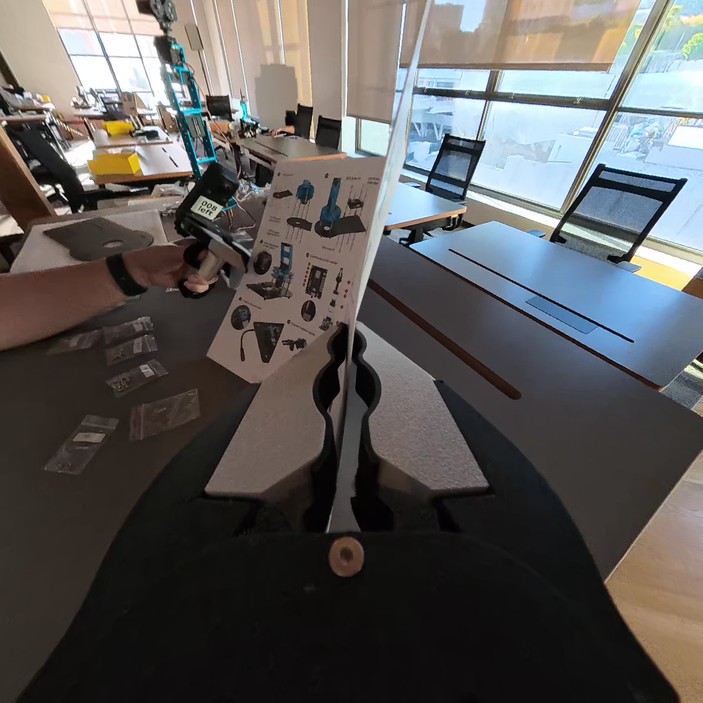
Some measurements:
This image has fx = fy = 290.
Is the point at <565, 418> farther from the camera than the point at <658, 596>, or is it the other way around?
point at <658, 596>
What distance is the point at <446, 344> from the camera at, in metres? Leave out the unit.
0.45
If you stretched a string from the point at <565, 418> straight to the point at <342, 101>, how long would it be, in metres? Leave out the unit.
5.78
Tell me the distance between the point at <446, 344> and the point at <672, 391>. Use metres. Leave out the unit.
2.12
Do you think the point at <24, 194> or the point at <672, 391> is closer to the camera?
point at <672, 391>
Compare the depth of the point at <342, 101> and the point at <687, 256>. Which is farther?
point at <342, 101>
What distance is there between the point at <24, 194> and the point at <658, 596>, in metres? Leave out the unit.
5.07
